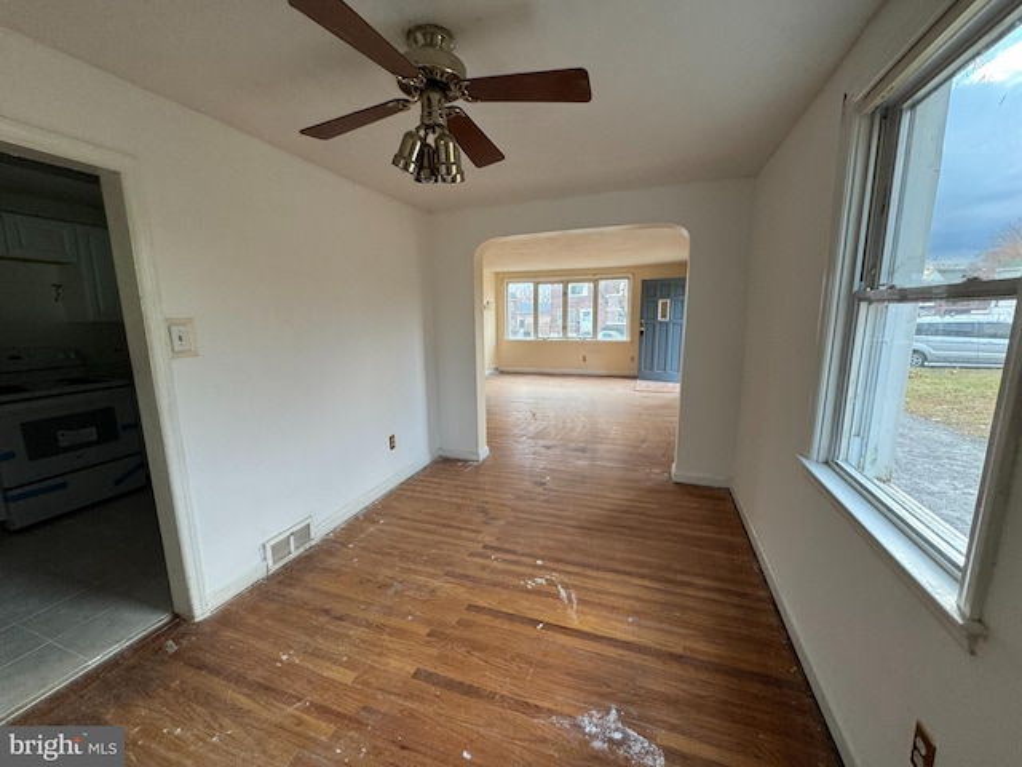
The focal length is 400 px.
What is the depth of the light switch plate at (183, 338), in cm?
166.9
